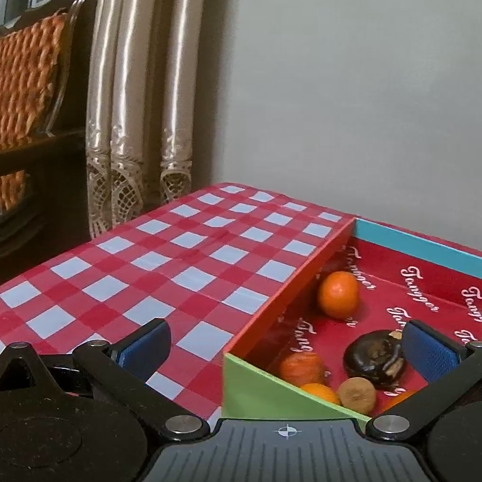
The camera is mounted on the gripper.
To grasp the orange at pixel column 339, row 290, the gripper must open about thirty-three millimetres.
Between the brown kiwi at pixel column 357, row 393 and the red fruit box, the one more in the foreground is the brown kiwi.
